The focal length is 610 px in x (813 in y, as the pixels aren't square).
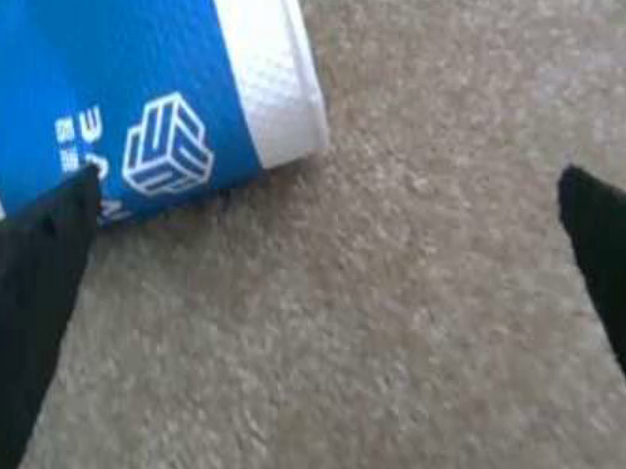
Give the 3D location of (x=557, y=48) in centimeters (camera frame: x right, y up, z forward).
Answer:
(11.9, 6.9, 30.1)

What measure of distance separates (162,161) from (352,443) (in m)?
0.10

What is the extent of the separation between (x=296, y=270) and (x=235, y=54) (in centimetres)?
6.8

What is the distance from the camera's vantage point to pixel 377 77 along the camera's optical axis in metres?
0.29

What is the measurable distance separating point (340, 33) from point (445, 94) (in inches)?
2.36

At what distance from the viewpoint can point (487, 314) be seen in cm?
22.5

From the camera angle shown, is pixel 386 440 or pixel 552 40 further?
pixel 552 40

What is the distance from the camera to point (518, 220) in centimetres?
24.7

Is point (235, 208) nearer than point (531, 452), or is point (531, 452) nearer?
point (531, 452)

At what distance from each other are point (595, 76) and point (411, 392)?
160mm

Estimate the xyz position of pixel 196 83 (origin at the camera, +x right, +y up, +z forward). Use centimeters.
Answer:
(-3.9, 3.8, 20.2)

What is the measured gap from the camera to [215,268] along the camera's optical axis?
0.23 m

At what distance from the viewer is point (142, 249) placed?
24.0cm

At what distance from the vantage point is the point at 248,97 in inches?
8.08

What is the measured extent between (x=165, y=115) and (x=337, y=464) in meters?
0.10

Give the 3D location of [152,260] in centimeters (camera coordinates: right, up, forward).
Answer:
(-6.3, -0.8, 23.7)

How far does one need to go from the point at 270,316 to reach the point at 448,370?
0.06 meters

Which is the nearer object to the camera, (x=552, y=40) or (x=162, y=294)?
(x=162, y=294)

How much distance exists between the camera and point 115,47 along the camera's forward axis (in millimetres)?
202

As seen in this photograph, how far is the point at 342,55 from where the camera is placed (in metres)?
0.30

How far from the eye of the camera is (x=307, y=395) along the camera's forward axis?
209 millimetres
